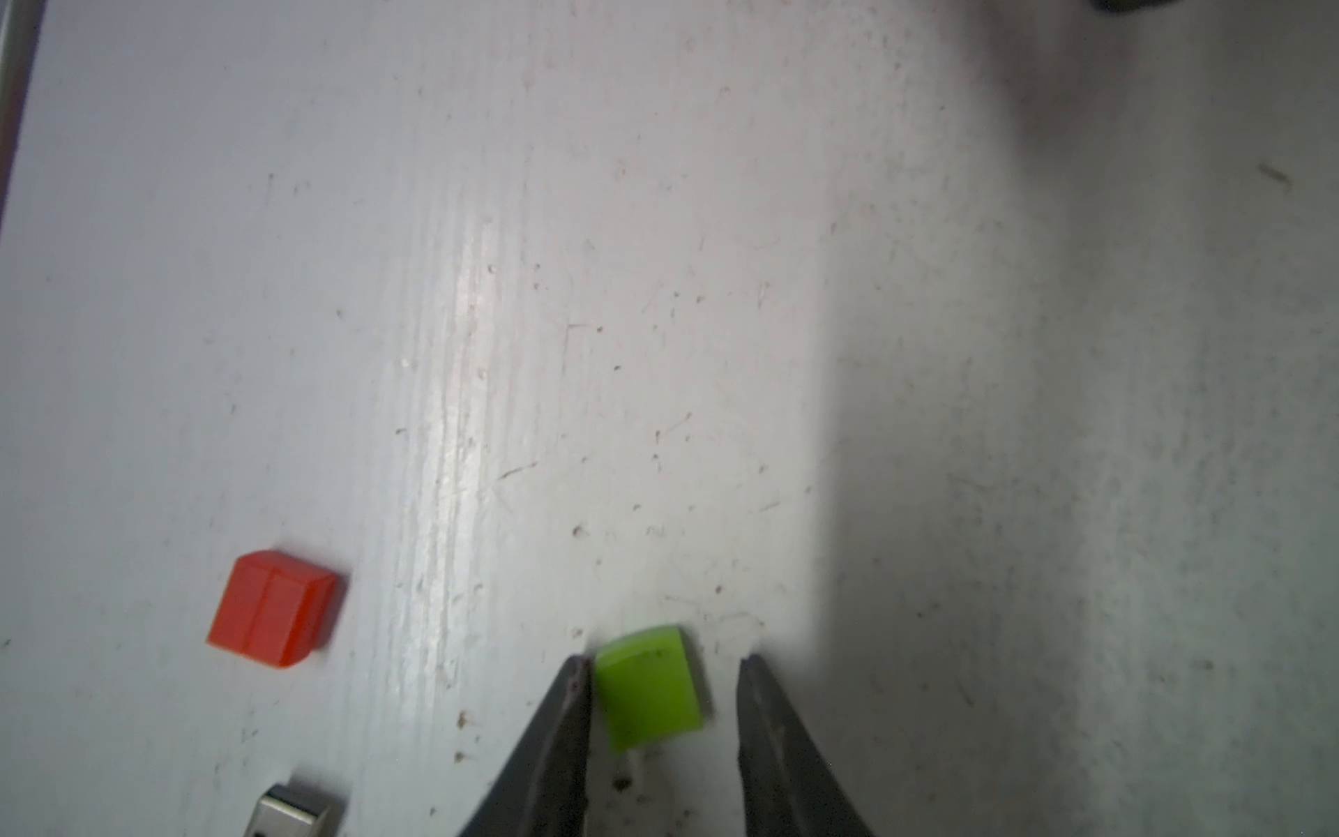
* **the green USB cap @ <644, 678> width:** 1.9 centimeters
